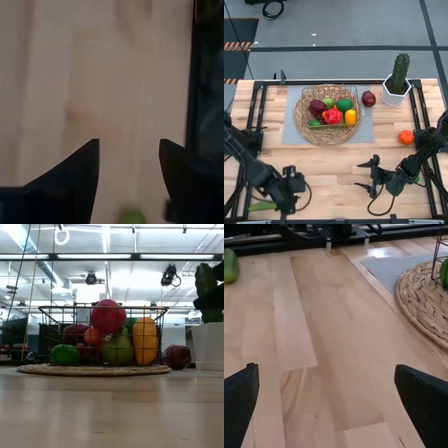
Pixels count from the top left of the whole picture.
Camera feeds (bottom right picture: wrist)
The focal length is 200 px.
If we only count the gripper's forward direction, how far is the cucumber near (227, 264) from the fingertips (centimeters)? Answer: 34.8 cm in the pointing direction.
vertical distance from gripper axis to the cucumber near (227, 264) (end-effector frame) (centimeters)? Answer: 5.2 cm up in the wrist view.
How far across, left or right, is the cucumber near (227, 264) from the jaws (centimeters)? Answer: It comes to 18.5 cm to the left.
